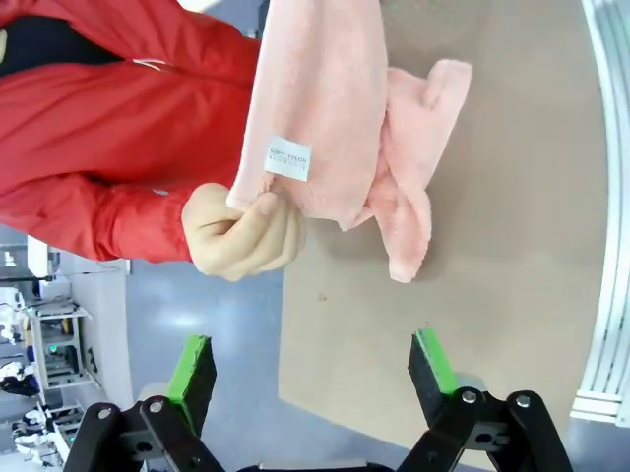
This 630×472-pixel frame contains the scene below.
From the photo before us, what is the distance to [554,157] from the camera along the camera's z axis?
17.66 inches

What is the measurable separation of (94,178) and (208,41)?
1.021 ft

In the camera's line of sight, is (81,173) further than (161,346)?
No

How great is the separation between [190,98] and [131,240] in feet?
0.86

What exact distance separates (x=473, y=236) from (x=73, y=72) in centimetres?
67.6

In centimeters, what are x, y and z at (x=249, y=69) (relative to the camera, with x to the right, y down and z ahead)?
(-12.4, -33.3, 62.8)

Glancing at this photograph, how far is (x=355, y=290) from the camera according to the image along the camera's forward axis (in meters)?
0.66

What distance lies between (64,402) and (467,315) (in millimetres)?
6222

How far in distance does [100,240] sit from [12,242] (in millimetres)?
4714

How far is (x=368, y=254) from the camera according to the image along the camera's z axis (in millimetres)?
643

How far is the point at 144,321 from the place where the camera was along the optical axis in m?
2.97

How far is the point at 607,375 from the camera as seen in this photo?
48.4 centimetres

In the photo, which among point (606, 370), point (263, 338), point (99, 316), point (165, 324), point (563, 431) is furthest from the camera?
point (99, 316)

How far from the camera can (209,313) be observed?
2.36 m

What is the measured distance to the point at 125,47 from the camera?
1.490 ft

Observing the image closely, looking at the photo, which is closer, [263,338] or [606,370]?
[606,370]

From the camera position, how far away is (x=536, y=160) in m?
0.47

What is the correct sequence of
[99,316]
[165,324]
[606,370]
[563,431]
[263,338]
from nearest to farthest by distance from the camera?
[563,431] < [606,370] < [263,338] < [165,324] < [99,316]

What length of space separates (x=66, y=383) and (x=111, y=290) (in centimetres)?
189.1

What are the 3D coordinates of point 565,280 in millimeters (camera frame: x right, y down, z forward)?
(377, 59, 441)

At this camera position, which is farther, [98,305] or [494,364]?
[98,305]

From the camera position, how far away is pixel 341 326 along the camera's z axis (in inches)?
26.64

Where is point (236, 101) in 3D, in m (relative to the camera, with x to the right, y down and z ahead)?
(-0.143, -0.260, 0.618)
